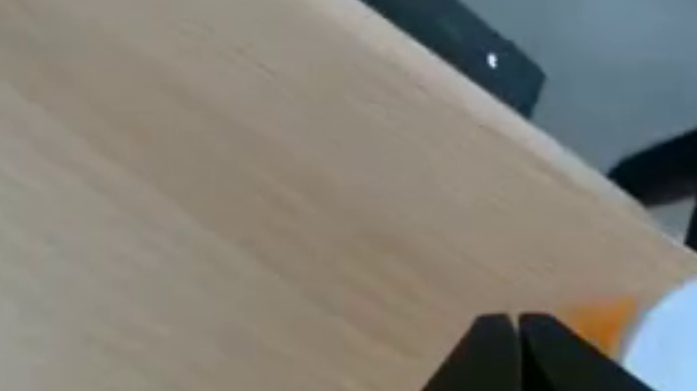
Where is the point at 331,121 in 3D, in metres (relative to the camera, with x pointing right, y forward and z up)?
(-0.003, 0.206, 0.018)

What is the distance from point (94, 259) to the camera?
0.20 metres

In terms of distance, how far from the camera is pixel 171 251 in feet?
0.65

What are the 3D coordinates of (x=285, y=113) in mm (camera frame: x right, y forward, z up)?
(-14, 205, 19)

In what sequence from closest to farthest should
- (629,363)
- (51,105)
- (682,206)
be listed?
1. (629,363)
2. (51,105)
3. (682,206)

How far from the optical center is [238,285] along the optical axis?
19.9 cm

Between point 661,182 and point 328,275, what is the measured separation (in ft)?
0.79

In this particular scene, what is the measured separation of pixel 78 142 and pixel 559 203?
11.3 centimetres

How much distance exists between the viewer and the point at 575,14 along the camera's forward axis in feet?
4.09

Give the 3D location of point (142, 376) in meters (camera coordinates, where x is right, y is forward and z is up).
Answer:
(-0.044, 0.194, -0.040)

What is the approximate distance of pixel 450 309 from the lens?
0.669ft

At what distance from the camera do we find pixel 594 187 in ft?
0.70

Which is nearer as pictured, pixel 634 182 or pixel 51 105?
pixel 51 105

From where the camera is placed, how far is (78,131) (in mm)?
199

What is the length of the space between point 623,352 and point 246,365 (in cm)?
9.2

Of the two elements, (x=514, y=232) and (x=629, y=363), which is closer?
(x=629, y=363)

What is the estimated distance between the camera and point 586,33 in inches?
49.03

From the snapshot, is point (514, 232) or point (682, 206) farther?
point (682, 206)

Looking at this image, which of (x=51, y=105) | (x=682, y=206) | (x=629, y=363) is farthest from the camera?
(x=682, y=206)

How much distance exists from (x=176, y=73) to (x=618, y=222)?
0.368 ft

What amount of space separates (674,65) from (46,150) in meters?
1.22

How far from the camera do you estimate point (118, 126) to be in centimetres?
20.0

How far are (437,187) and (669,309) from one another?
0.08m
